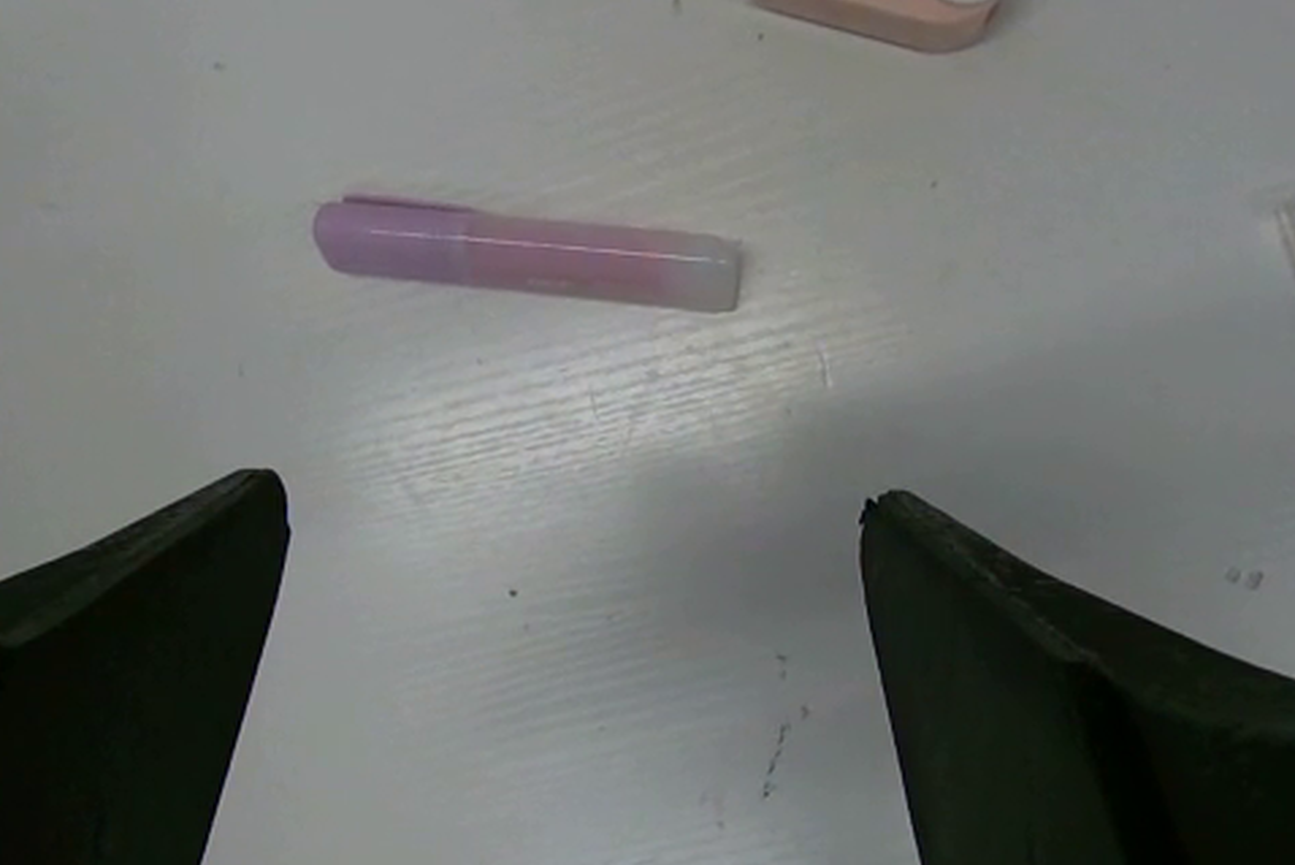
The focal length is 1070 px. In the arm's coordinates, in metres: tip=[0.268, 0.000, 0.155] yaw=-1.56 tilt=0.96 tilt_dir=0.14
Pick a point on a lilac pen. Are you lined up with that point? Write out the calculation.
Lilac pen: pixel (367, 234)
Where the gripper would land if lowered straight down: (688, 484)
Offset right in the picture ~ -0.086 m
Offset up in the picture ~ 0.068 m
Picture right, in the arm's axes = (cos(yaw), sin(yaw)) = (cos(-1.56), sin(-1.56)) = (0.011, -1.000)
Picture up, in the arm's axes = (-sin(yaw), cos(yaw)) = (1.000, 0.011)
Move = offset right * picture right + offset up * picture up = -0.086 * (0.011, -1.000) + 0.068 * (1.000, 0.011) = (0.067, 0.087) m
New position = tip + move = (0.268, 0.000) + (0.067, 0.087) = (0.335, 0.087) m
Length of the move = sqrt(0.067**2 + 0.087**2) = 0.110 m
Lined up (within 0.02 m)? 0.110 >= 0.02, so no
